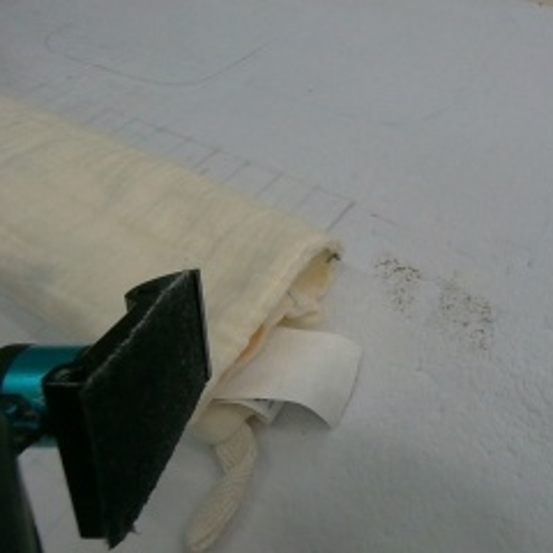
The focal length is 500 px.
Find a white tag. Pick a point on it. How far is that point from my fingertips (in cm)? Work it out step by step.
Where the fingertips would meet: at (393, 305), depth ≈ 11.2 cm
White tag: at (302, 372), depth ≈ 15.6 cm
Forward = object depth - fingertip depth = 15.6 - 11.2 = 4.4 cm
Right of the fingertips ≈ -2.5 cm
Down from the fingertips ≈ 2.3 cm
Distance = √(forward² + right² + down²) = √(4.4² + (-2.5)² + 2.3²) = 5.6 cm
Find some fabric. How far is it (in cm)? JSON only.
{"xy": [72, 215], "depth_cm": 18.1}
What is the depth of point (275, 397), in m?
0.147
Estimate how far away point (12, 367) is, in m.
0.074
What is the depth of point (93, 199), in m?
0.187
